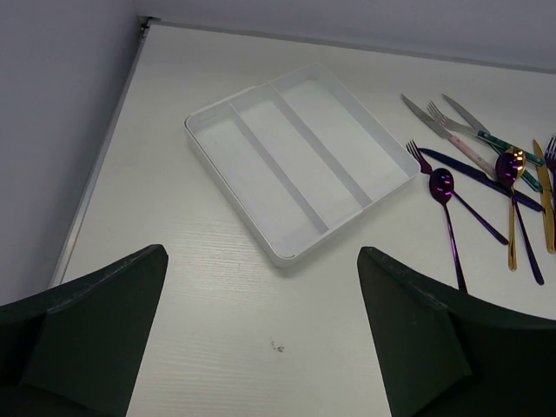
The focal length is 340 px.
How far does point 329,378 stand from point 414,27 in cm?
63.2

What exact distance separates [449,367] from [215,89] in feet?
1.923

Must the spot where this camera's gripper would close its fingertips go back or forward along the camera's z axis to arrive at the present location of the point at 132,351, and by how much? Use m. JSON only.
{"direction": "back", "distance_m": 0.033}

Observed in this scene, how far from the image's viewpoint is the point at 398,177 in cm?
53.1

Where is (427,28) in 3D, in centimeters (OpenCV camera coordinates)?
(29.1, -35.2, 63.8)

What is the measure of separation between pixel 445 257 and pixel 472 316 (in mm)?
461

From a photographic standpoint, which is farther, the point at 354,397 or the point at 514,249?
the point at 514,249

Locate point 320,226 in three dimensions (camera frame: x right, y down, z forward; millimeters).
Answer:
(64, 18, 481)

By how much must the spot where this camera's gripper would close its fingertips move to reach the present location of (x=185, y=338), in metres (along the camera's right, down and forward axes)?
(-0.104, 0.136, 0.264)

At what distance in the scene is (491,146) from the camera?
0.573 meters

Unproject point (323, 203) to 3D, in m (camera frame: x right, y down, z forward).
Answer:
(0.072, -0.015, 0.501)

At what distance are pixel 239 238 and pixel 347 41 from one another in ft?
1.541

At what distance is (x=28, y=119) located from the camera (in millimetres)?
395

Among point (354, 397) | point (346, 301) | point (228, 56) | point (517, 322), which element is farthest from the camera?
point (228, 56)

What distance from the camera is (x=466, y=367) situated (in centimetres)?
6.6

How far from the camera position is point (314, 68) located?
599 mm

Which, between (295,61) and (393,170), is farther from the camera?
(295,61)

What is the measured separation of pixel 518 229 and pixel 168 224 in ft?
1.709

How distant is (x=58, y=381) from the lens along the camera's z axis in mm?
77

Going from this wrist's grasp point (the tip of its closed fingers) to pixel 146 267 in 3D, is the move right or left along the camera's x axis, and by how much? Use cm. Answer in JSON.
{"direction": "left", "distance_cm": 4.3}

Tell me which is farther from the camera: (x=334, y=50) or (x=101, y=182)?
(x=334, y=50)

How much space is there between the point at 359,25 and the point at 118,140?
49.0cm

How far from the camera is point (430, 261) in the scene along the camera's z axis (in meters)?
0.479

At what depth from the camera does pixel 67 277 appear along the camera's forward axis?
436mm

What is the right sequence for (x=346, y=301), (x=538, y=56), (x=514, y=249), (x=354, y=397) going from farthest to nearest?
(x=538, y=56)
(x=514, y=249)
(x=346, y=301)
(x=354, y=397)

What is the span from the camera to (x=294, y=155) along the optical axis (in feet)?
1.749

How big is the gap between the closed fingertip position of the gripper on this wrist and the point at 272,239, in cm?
32.2
